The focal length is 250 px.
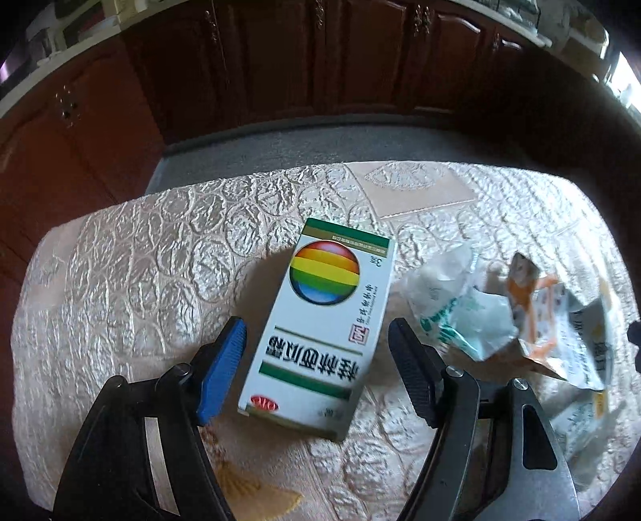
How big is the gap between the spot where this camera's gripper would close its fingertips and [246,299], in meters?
0.044

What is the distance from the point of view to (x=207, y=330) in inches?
5.18

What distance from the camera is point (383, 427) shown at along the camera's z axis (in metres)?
0.107

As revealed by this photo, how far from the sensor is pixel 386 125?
109.1cm

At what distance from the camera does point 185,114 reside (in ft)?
2.763

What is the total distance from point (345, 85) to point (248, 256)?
3.526 ft

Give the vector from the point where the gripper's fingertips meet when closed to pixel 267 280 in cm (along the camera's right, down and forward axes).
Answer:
(-2.9, -2.5, 1.4)

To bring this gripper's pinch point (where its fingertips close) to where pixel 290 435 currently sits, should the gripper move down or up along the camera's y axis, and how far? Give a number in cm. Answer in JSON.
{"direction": "down", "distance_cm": 5.6}

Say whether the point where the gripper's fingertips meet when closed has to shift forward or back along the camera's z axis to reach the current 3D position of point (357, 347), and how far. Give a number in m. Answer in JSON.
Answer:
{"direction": "back", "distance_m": 0.028}

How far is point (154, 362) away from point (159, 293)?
4.6 centimetres

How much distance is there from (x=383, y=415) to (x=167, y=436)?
0.106 metres

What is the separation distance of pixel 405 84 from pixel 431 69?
160mm

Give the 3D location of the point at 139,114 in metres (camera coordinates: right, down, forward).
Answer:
(-0.734, -0.613, 0.681)

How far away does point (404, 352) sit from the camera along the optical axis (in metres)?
0.094

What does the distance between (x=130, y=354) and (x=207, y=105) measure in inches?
43.14

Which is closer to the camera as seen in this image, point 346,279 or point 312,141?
point 346,279

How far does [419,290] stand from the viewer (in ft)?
0.385

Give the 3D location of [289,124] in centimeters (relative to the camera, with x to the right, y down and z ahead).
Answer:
(-12.9, -65.3, 102.4)

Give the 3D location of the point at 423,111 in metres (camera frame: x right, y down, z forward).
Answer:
(0.549, -0.785, 1.015)

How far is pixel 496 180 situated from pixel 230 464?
0.312 m

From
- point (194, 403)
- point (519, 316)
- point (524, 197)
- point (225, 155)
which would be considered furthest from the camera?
point (225, 155)

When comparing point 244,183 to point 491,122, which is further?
point 491,122

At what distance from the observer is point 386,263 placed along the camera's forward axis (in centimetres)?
12.1

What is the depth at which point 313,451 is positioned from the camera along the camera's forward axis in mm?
103

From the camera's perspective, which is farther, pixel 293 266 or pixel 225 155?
pixel 225 155

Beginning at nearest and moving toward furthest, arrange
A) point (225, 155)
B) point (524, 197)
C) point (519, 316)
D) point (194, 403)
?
1. point (194, 403)
2. point (519, 316)
3. point (524, 197)
4. point (225, 155)

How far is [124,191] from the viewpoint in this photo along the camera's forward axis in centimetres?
68.4
